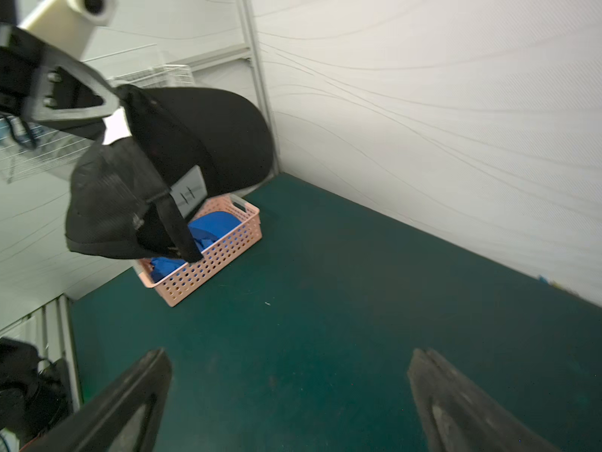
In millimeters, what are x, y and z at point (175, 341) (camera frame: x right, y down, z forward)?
(-254, 216, 502)

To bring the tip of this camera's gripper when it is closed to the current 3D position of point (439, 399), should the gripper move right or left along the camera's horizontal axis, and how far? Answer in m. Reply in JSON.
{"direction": "right", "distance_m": 0.046}

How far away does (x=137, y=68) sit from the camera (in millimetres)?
560

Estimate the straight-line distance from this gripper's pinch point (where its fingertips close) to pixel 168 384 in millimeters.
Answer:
52

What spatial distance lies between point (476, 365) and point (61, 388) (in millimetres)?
717

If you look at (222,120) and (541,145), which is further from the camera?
(541,145)

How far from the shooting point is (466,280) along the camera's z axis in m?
0.542

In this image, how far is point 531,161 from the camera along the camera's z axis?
0.454 meters

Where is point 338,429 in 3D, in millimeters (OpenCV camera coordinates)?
(52, 272, 374)

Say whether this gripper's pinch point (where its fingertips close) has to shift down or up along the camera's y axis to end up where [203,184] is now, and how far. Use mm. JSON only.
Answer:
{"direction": "up", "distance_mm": 88}

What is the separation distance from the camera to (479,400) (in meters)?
0.070

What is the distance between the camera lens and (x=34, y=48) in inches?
7.93

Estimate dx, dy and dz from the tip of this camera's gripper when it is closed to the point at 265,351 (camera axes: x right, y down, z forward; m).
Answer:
(-0.062, 0.167, 0.373)

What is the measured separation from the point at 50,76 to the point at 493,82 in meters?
0.595

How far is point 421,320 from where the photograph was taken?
487mm

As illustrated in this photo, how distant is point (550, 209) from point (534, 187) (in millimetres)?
44

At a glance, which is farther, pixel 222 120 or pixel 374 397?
pixel 374 397

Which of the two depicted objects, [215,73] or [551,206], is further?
[215,73]

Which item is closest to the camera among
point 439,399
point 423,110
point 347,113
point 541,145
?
point 439,399

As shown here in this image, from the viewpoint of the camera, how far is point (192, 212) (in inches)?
9.74

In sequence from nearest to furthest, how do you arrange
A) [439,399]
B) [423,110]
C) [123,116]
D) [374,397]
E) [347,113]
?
[439,399]
[123,116]
[374,397]
[423,110]
[347,113]

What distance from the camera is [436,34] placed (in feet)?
1.486

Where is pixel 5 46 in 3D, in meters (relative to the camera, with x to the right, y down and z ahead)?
(-0.243, -0.136, 0.190)

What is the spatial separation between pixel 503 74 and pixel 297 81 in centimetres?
47.6

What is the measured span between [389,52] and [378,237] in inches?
15.11

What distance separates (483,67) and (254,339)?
0.598 meters

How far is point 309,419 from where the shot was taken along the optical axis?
1.267ft
